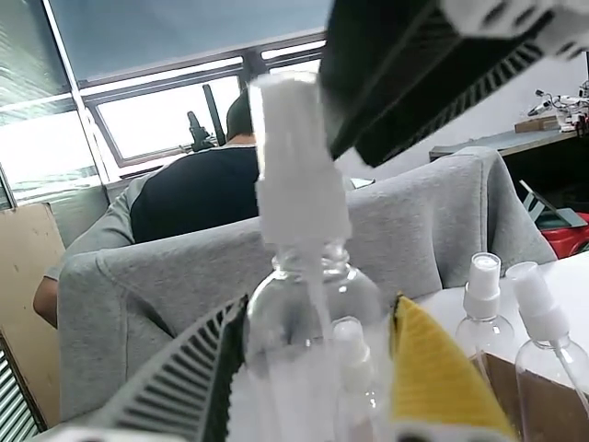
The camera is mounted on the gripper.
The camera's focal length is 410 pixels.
Compared with the surface at (x=409, y=87), is the surface at (x=175, y=45) closer to the camera? True or false?
False
quick check: the surface at (x=534, y=173) or the surface at (x=295, y=287) closer to cam?
surface at (x=295, y=287)
I want the depth gap: how far behind the surface at (x=147, y=424) is the surface at (x=299, y=407), in inches? Just the number.
1.4
Calculate the distance from the surface at (x=175, y=45) to the surface at (x=295, y=287). Report lengths in inches. Just the number.
68.5
Could you estimate how far the surface at (x=438, y=347) is from the camera, in inches? Just the number.
3.8
How far apart are the surface at (x=534, y=173) and the surface at (x=409, y=87) in real space, point to point, in inches? Just the number.
66.8
If you stretched a string from the surface at (x=438, y=347) straight to the surface at (x=147, y=424), how long would it be, in inches? Just the number.
2.5
